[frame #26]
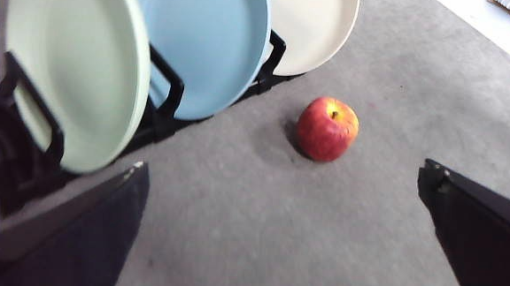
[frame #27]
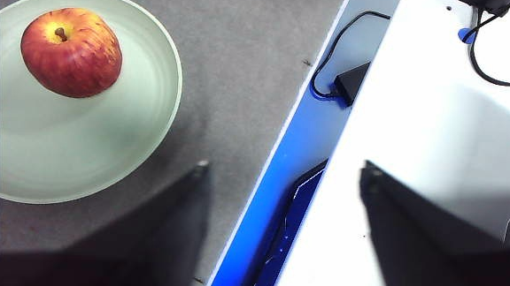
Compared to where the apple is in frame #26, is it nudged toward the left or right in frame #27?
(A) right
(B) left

(B)

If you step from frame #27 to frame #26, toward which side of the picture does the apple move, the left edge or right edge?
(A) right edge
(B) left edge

(A)

